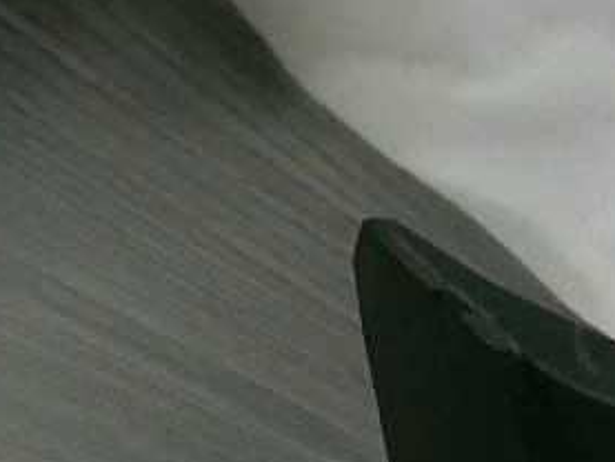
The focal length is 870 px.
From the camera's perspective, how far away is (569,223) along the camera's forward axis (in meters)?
0.222

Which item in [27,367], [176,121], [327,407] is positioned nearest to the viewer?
[176,121]

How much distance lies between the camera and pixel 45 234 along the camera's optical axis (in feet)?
0.524

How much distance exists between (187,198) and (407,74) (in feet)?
0.163

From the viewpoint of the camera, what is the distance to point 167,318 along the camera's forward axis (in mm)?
186

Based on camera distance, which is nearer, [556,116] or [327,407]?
[556,116]

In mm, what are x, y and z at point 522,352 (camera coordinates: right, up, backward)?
(21, -12, -93)

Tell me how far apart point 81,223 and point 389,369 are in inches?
2.55

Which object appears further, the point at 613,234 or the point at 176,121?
the point at 613,234

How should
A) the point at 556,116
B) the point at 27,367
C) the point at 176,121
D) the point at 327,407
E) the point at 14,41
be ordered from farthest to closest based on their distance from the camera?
the point at 327,407 → the point at 556,116 → the point at 27,367 → the point at 176,121 → the point at 14,41

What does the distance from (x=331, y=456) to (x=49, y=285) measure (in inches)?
4.03

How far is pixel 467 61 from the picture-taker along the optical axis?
0.584 feet

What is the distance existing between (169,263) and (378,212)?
0.155ft

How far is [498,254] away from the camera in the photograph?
0.218 metres

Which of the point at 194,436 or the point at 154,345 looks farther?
the point at 194,436

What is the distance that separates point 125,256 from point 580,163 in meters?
0.108

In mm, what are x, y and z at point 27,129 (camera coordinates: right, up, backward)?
(-48, 17, -145)

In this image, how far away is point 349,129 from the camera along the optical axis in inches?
6.93

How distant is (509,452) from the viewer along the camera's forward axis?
0.297 feet

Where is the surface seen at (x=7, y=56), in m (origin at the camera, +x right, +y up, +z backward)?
(-0.049, 0.028, -0.136)

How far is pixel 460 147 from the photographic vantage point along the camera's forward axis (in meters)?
0.192

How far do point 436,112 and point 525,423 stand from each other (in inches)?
4.14

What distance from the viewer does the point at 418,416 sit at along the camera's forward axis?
120 millimetres
